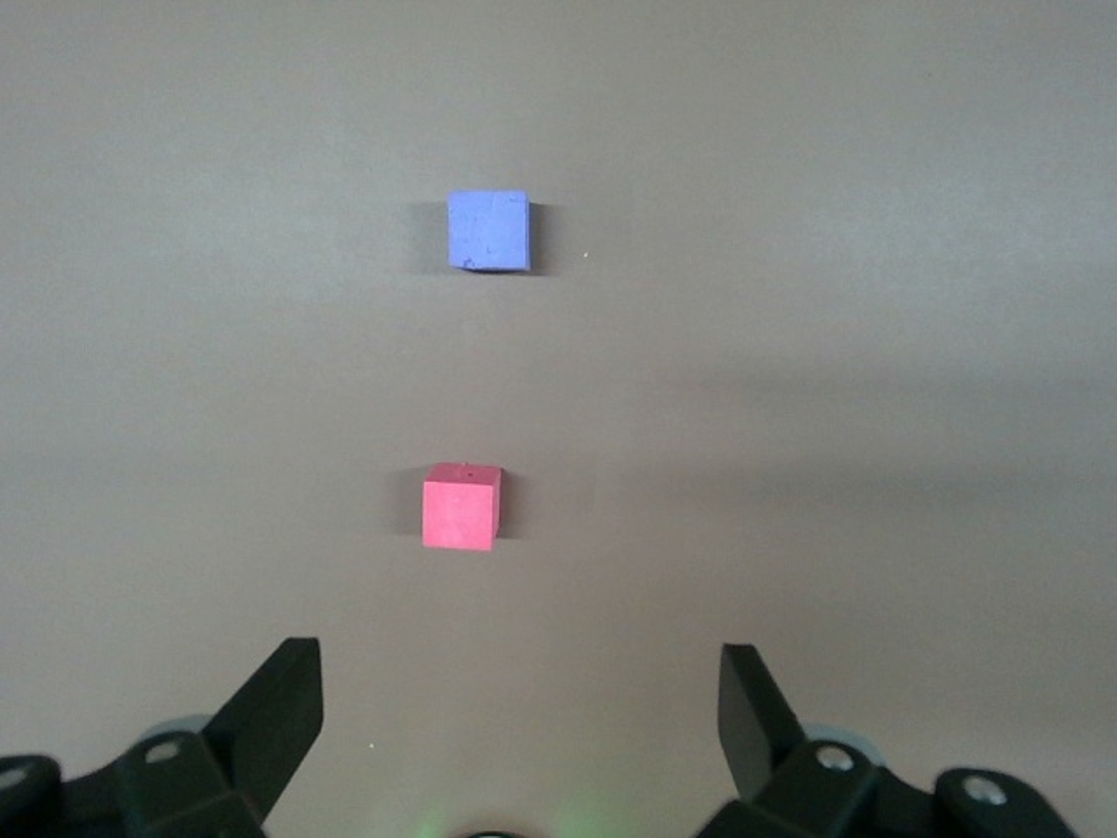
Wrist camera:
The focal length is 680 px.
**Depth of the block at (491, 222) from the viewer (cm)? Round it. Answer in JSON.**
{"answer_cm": 53}

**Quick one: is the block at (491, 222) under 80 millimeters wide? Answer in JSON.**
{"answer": true}

